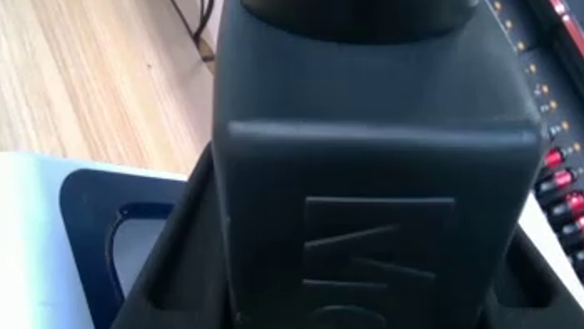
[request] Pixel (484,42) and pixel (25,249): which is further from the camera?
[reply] Pixel (25,249).
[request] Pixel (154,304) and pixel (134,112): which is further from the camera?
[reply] Pixel (134,112).
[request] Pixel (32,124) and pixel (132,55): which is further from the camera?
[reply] Pixel (132,55).
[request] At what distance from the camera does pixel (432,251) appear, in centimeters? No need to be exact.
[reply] About 6 cm.
